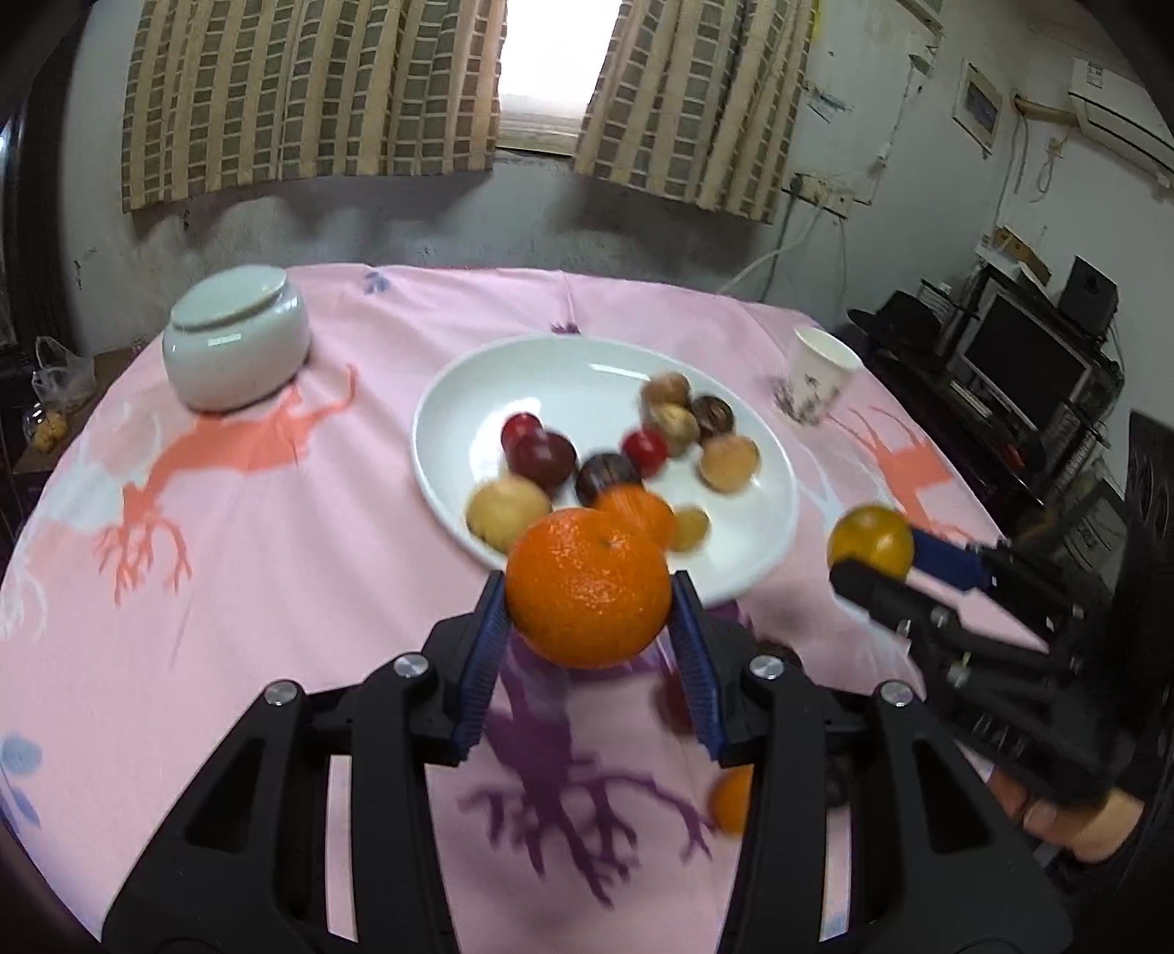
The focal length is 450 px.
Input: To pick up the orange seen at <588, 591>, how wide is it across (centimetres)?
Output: Around 4.1 centimetres, I'd say.
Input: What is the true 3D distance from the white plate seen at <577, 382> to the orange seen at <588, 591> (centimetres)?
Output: About 27.5 centimetres.
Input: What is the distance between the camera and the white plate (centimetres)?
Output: About 35.9 centimetres.
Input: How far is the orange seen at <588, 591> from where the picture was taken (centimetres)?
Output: 10.2 centimetres or so.
